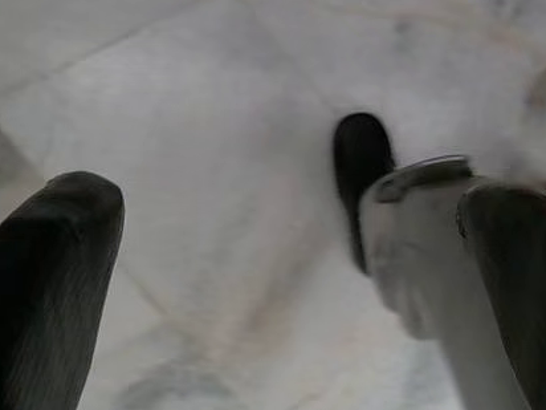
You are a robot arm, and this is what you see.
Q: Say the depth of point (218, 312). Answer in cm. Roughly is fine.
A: 66 cm
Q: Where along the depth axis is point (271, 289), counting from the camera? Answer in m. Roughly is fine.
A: 0.66 m
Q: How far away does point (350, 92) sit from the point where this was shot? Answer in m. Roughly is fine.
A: 0.62 m
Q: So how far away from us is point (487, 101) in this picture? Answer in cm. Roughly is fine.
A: 62 cm
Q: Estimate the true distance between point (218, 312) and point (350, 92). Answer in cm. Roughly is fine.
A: 31 cm
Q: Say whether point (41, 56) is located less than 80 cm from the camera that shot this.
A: yes
